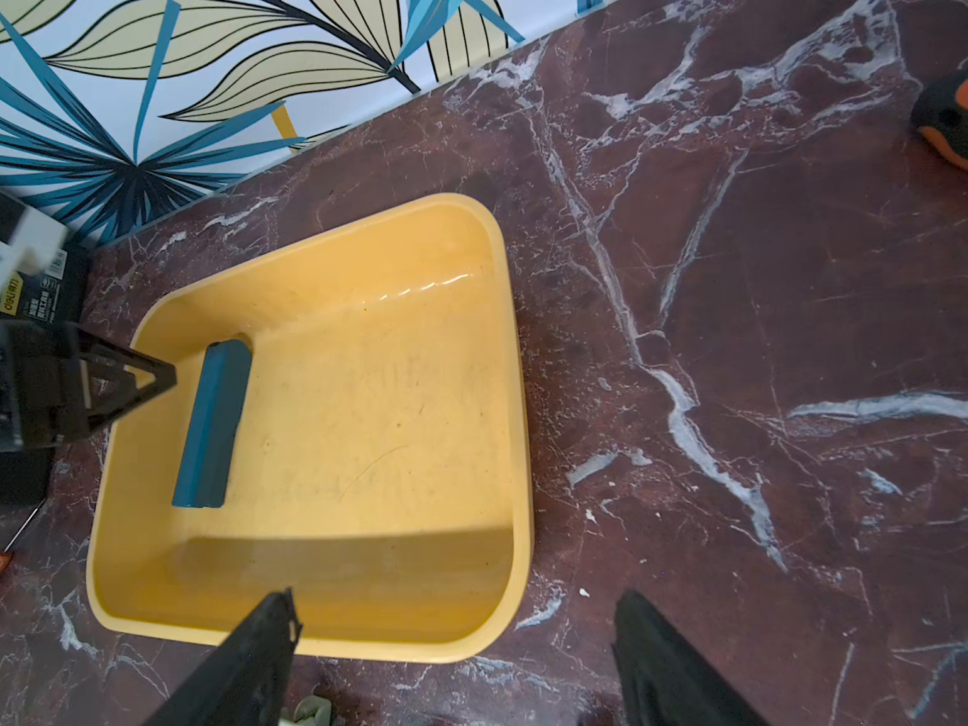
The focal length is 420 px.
Q1. Along the approach vector, what's the offset from the TCP to the box at (515, 392)?
A1. 12.9 centimeters

Q2. Tell me the sideways distance I'd have to cover to line up with the box at (515, 392).
A2. Right: 3.3 centimeters

